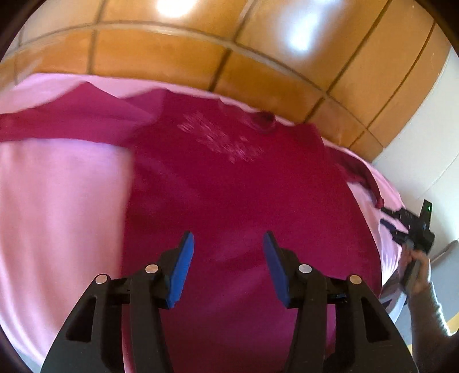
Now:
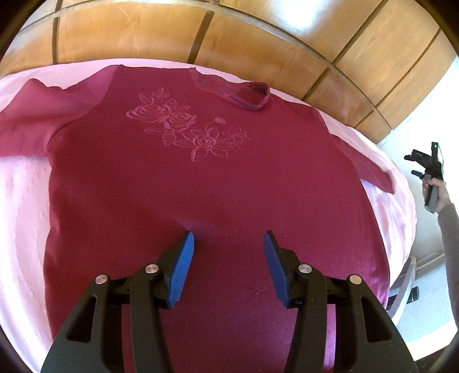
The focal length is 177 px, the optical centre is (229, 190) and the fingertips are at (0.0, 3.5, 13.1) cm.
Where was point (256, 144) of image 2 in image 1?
[266, 160]
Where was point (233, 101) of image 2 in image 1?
[249, 125]
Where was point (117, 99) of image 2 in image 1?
[169, 116]
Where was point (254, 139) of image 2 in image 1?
[265, 156]
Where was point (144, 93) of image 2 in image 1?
[187, 114]
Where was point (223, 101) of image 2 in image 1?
[242, 125]
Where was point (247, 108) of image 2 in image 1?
[260, 131]
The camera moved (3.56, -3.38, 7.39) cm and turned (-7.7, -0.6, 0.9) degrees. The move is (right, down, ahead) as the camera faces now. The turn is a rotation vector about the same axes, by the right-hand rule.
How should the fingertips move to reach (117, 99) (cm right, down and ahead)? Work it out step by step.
In image 1: (169, 116)
Lens distortion: too large to triangulate
Depth by eye ≈ 14.6 cm
Right of the camera ≈ -12.3 cm
Down from the camera ≈ -9.9 cm
From the fingertips = (right, down, depth) - fingertips = (-12.3, -9.9, 14.6) - (0.0, 3.5, 13.1) = (-12.3, -13.4, 1.5) cm
Is that point where the fingertips would close? no
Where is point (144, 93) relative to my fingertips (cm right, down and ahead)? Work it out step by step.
In image 1: (187, 114)
Lens distortion: too large to triangulate
Depth by eye ≈ 16.4 cm
Right of the camera ≈ -9.8 cm
Down from the camera ≈ -11.1 cm
From the fingertips = (right, down, depth) - fingertips = (-9.8, -11.1, 16.4) - (0.0, 3.5, 13.1) = (-9.8, -14.6, 3.3) cm
Is that point where the fingertips would close? no
